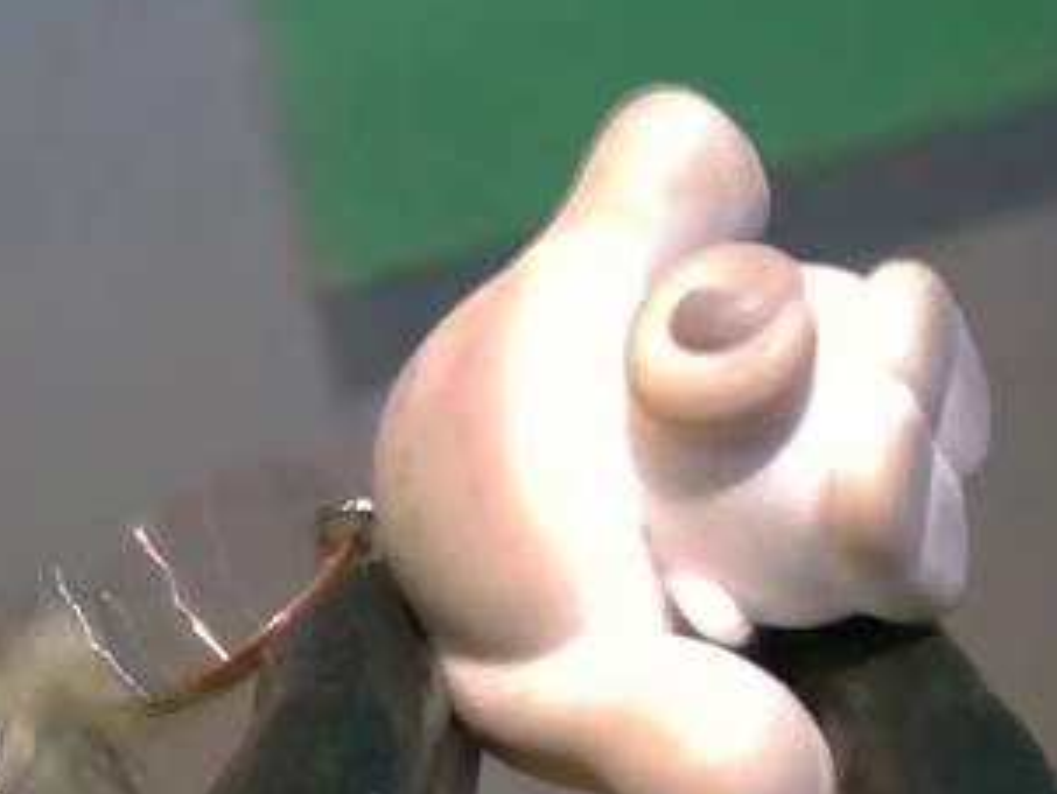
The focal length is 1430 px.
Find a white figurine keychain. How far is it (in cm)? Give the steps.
Location: (673, 435)
Edges: (500, 755), (867, 274)
Size in the image = sqrt((867 - 500)^2 + (755 - 274)^2) = 605 px
Actual size ≈ 3.5 cm
Depth = focal length * actual size / size in the image = 1430 * 3.5 / 605 = 8.3 cm
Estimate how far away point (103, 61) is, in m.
0.453
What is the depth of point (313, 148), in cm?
48.6
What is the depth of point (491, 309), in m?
0.088
